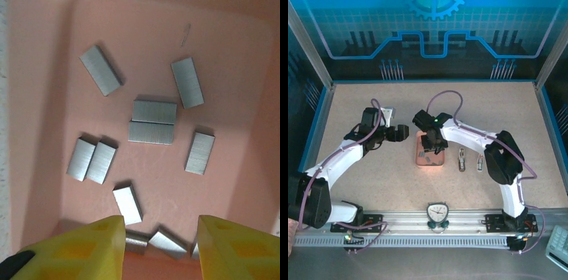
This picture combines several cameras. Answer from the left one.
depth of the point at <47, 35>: 14 cm
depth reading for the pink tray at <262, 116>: 13 cm
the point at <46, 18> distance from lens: 14 cm
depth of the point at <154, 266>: 16 cm
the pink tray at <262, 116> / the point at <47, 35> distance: 14 cm
